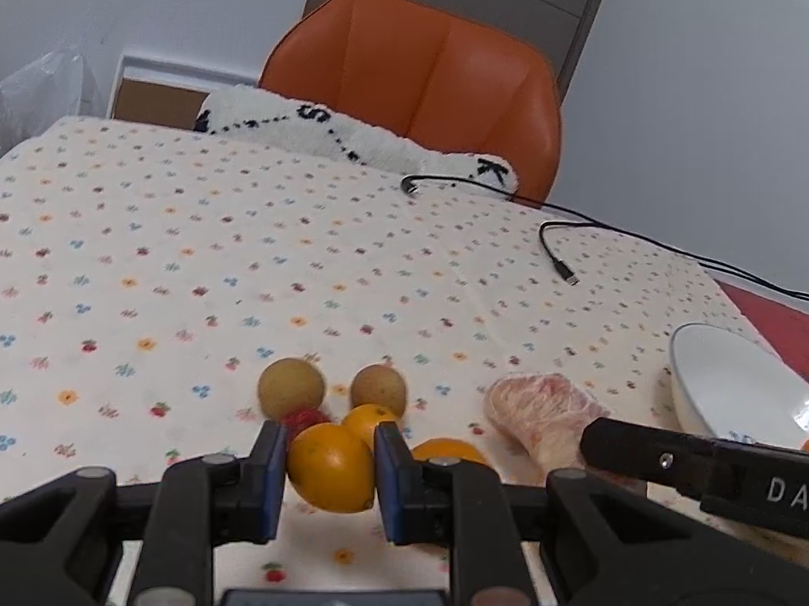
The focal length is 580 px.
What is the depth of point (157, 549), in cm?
7.2
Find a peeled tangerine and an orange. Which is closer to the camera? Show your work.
Peeled tangerine: at (542, 412), depth ~ 22.4 cm
Orange: at (328, 460), depth ~ 13.8 cm
Depths: 13.8 < 22.4
Closer to the camera: orange
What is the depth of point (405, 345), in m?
0.298
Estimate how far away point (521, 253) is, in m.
0.453
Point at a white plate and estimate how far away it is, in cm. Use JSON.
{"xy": [735, 391], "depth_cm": 33.6}
